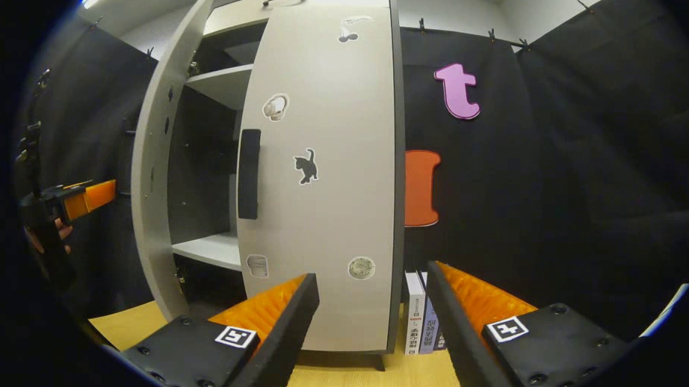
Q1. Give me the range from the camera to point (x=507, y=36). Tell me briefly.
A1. Point (x=507, y=36) sits 70.7 cm from the camera.

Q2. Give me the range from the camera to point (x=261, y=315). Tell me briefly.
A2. Point (x=261, y=315) sits 9.9 cm from the camera.

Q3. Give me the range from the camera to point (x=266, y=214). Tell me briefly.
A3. Point (x=266, y=214) sits 33.8 cm from the camera.

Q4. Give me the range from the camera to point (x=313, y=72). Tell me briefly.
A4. Point (x=313, y=72) sits 33.1 cm from the camera.

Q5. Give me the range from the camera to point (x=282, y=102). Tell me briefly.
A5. Point (x=282, y=102) sits 33.5 cm from the camera.

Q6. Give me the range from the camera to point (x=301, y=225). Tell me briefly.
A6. Point (x=301, y=225) sits 33.4 cm from the camera.

